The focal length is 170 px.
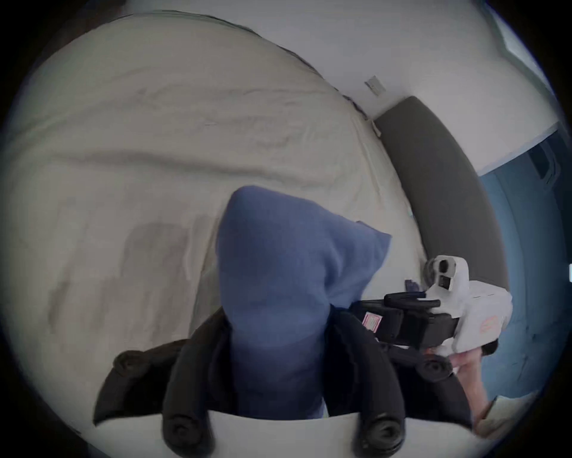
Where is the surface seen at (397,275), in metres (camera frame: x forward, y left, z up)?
(0.387, -0.303, -0.124)

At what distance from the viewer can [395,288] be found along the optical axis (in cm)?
35.2

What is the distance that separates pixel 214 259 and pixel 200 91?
0.732 ft

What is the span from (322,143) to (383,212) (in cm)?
27.0

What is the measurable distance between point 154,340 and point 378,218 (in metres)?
0.461

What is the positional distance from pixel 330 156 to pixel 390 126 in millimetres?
1211

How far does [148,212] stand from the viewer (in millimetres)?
98

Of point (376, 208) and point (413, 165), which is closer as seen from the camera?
point (376, 208)

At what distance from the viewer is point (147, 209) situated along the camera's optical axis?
3.84 inches

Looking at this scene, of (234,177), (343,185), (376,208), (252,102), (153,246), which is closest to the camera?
(153,246)

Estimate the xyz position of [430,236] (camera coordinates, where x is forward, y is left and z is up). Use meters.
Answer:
(0.704, -0.788, -0.039)

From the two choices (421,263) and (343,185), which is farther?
(421,263)

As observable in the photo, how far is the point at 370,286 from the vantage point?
0.269 m

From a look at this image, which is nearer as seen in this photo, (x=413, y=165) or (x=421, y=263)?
(x=421, y=263)

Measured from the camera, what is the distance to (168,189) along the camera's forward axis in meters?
0.112

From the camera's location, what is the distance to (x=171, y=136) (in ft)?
0.398

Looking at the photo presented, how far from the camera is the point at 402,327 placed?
0.430ft

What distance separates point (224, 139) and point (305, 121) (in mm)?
227

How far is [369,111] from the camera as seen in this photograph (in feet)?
3.575

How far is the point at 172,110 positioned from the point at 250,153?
10.8cm

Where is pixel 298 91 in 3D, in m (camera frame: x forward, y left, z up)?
(0.375, -0.034, 0.393)

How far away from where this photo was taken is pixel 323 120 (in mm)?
386

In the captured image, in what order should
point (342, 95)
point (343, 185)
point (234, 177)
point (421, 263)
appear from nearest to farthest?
point (234, 177)
point (343, 185)
point (421, 263)
point (342, 95)
